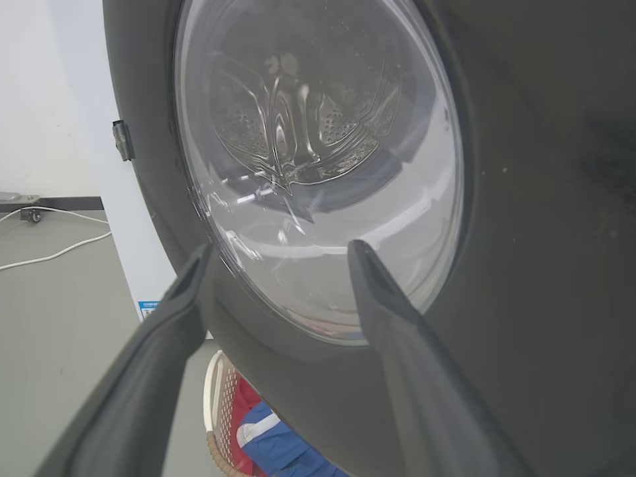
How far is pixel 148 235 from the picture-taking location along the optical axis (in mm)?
480

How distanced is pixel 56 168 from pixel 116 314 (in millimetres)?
579

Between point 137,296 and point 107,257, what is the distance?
42.0 cm

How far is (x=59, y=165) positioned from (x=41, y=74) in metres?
0.270

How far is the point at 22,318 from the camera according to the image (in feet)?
2.221

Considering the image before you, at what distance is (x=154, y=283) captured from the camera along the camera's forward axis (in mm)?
538

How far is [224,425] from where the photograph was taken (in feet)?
1.482

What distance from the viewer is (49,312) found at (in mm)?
701

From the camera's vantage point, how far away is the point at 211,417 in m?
0.396

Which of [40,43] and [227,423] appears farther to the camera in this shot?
[40,43]

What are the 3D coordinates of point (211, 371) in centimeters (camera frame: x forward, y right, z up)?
(44.0, -14.7, -18.2)

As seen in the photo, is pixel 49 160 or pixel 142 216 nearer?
pixel 142 216

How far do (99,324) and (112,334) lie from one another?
0.047m

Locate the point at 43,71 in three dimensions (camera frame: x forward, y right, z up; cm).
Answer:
(78.4, -73.1, 44.6)

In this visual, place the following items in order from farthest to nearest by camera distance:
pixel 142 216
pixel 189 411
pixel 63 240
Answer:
pixel 63 240 > pixel 189 411 > pixel 142 216

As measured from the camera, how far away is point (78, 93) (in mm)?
355

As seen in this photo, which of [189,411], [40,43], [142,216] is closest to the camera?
[142,216]

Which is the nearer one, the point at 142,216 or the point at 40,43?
the point at 142,216

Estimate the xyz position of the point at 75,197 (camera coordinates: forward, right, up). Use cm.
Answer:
(101.4, -80.5, 13.7)

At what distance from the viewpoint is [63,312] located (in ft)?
2.311

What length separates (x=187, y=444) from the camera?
0.509 meters

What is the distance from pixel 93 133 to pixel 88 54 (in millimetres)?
92

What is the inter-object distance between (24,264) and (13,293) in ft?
0.391
